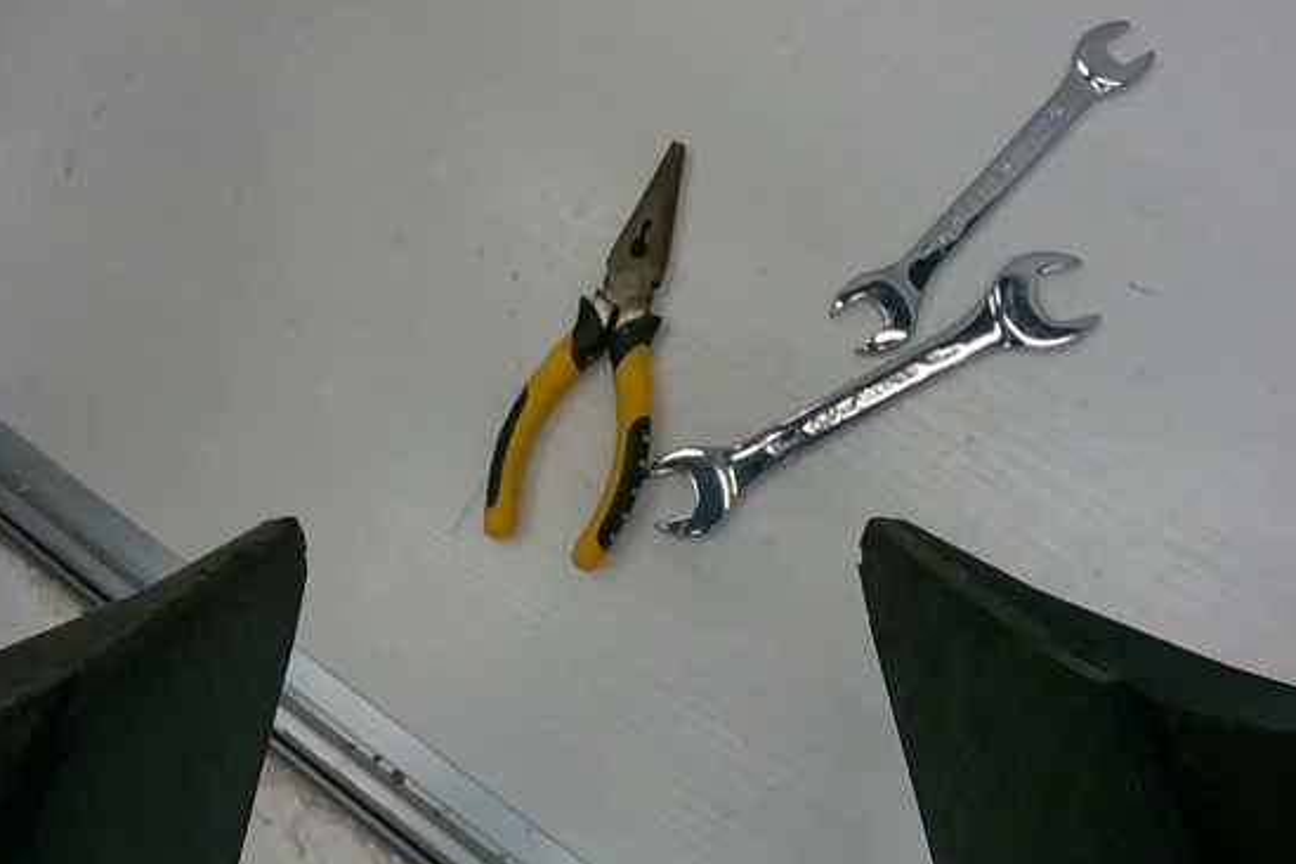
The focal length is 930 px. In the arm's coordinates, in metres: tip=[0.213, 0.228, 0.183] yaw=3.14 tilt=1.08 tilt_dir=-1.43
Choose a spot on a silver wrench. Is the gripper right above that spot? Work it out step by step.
Silver wrench: pixel (895, 289)
Where the gripper would land: (722, 577)
Error right in the image ~ 0.067 m
Error up in the image ~ 0.099 m
Image right, in the arm's axes = (cos(yaw), sin(yaw)) = (cos(3.14), sin(3.14)) = (-1.000, 0.002)
Image up, in the arm's axes = (-sin(yaw), cos(yaw)) = (-0.002, -1.000)
Move = error right * image right + error up * image up = 0.067 * (-1.000, 0.002) + 0.099 * (-0.002, -1.000) = (-0.067, -0.099) m
Target = tip + move = (0.213, 0.228) + (-0.067, -0.099) = (0.146, 0.129) m
Length of the move = sqrt((-0.067)**2 + (-0.099)**2) = 0.120 m
Lined up (within 0.02 m)? 0.120 >= 0.02, so no
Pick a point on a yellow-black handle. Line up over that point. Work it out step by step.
Yellow-black handle: pixel (633, 336)
Where the gripper would land: (722, 577)
Error right in the image ~ -0.027 m
Error up in the image ~ 0.087 m
Image right, in the arm's axes = (cos(yaw), sin(yaw)) = (cos(3.14), sin(3.14)) = (-1.000, 0.002)
Image up, in the arm's axes = (-sin(yaw), cos(yaw)) = (-0.002, -1.000)
Move = error right * image right + error up * image up = -0.027 * (-1.000, 0.002) + 0.087 * (-0.002, -1.000) = (0.027, -0.087) m
Target = tip + move = (0.213, 0.228) + (0.027, -0.087) = (0.240, 0.141) m
Length of the move = sqrt(0.027**2 + (-0.087)**2) = 0.091 m
Lined up already (within 0.02 m)? 0.091 >= 0.02, so no
